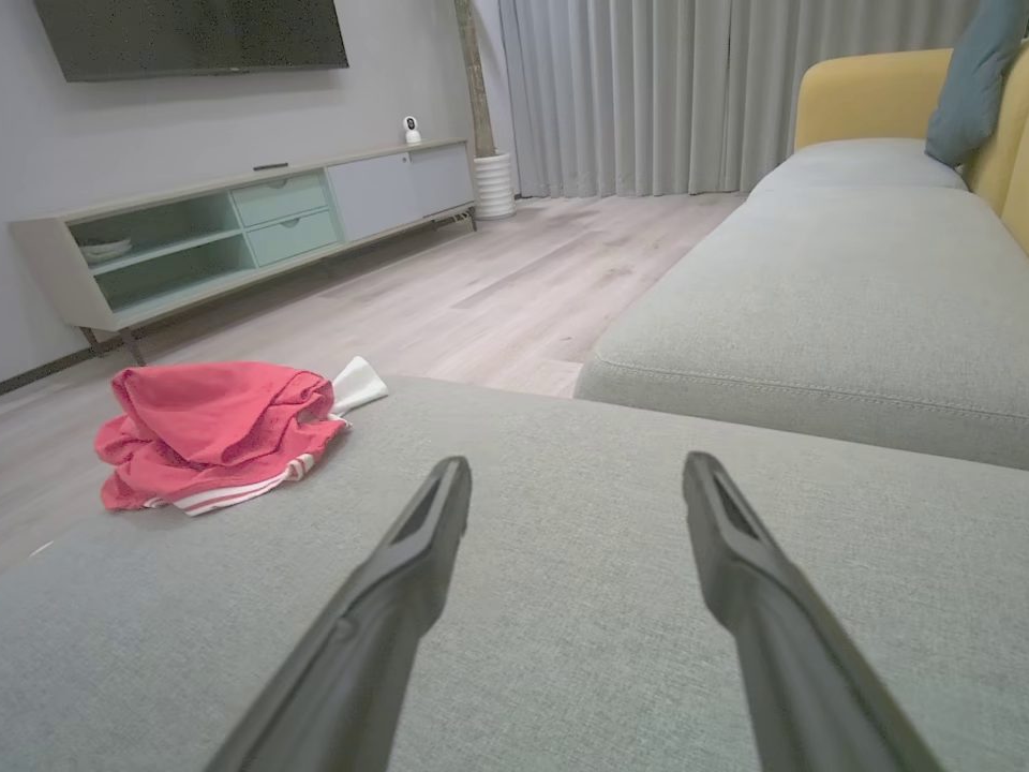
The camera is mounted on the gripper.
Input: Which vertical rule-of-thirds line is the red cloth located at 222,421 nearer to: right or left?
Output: left
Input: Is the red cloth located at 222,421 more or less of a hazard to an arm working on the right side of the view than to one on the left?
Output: less
